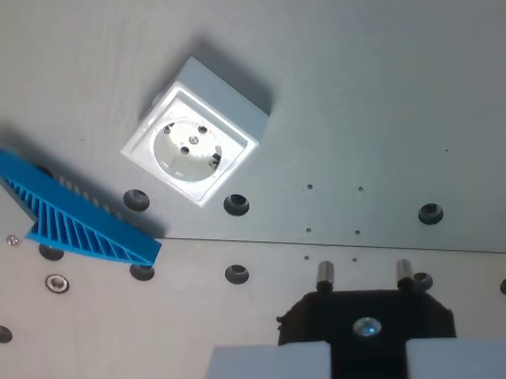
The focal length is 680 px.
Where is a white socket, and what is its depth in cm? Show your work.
Position in the image: (190, 143)
Edge pixels: (162, 179), (232, 88)
Size in the image = sqrt((232 - 162)^2 + (179 - 88)^2) = 115 px
Actual size ≈ 7.0 cm
Distance from the camera = focal length * actual size / size in the image = 680 * 7.0 / 115 = 41.4 cm
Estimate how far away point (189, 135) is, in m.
0.41
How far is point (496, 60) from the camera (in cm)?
42.8
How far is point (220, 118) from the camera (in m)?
0.39
